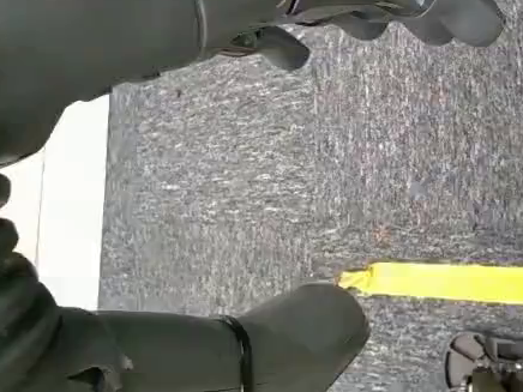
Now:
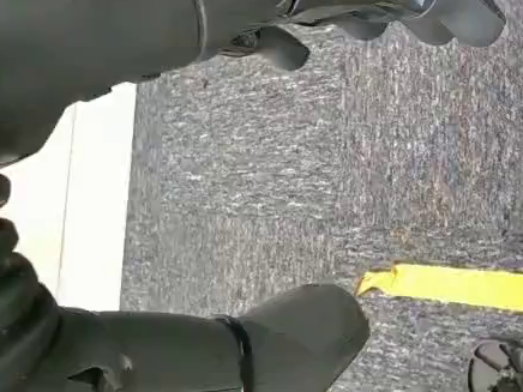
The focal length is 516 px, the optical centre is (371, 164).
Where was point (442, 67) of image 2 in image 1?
[410, 69]
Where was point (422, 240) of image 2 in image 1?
[397, 238]
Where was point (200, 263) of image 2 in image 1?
[178, 272]
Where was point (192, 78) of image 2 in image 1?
[166, 88]
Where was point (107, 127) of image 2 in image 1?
[80, 140]
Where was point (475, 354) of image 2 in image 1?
[451, 346]
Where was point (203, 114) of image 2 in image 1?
[177, 123]
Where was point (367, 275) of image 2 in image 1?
[344, 275]
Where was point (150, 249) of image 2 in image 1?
[127, 262]
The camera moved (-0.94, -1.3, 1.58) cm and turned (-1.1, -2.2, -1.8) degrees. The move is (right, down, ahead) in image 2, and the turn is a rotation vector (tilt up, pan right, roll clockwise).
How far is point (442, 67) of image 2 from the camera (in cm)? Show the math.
Same point in image 1: (410, 69)
Lens distortion: small
With the camera's turn undone = (410, 69) rotated by (1.1, 2.2, 1.8) degrees = (433, 60)
Shift in x = 433 − 442 = -9 px, too small to triangulate
Estimated depth ≈ 71.3 cm
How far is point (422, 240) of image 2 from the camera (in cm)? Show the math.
Same point in image 1: (397, 238)
Lens distortion: small
With the camera's turn undone = (397, 238) rotated by (1.1, 2.2, 1.8) degrees = (415, 229)
Shift in y = 229 − 240 = -11 px
Pixels from centre = 229 − 164 = 65 px
Depth = (focal length × move down − pixels from centre × move ahead) ÷ shift = (516 × (-1.3) − 65 × 1.58) ÷ (-11) = (-670.8 − 102.7) ÷ (-11) = -773.5 ÷ (-11) = 70.3 cm
